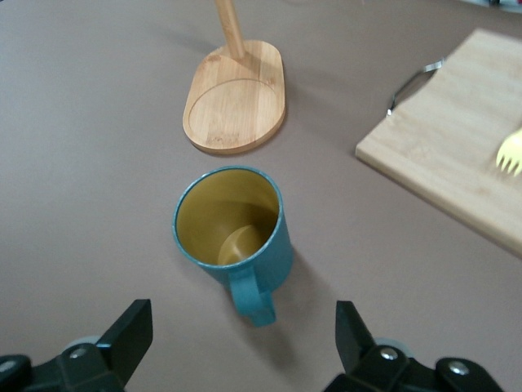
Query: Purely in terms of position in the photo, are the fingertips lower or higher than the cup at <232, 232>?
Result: The fingertips are lower in the photo.
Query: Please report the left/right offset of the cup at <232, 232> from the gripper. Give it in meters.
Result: It's 0.022 m left.
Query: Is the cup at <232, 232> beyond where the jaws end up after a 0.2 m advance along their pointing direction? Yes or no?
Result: No.
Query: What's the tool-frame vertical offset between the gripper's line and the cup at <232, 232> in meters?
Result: Looks like 0.015 m up.
